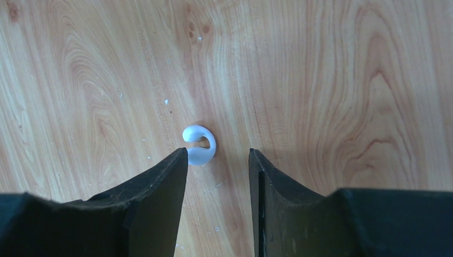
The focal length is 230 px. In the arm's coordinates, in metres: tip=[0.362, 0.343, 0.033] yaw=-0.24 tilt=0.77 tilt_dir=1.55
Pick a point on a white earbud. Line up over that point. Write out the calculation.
White earbud: at (200, 153)
Going straight down, the gripper lands at: (220, 149)
Error right in the image: about -0.014 m
Error up in the image: about -0.003 m
Image right, in the arm's axes = (cos(yaw), sin(yaw)) = (cos(-0.24), sin(-0.24)) = (0.971, -0.238)
Image up, in the arm's axes = (-sin(yaw), cos(yaw)) = (0.238, 0.971)
Move = error right * image right + error up * image up = -0.014 * (0.971, -0.238) + (-0.003) * (0.238, 0.971) = (-0.014, 0.000) m
Goal = tip + move = (0.362, 0.343) + (-0.014, 0.000) = (0.348, 0.343) m
Length of the move = sqrt((-0.014)^2 + 0.000^2) = 0.014 m
Already lined up (within 0.02 m)? 0.014 < 0.02, so yes
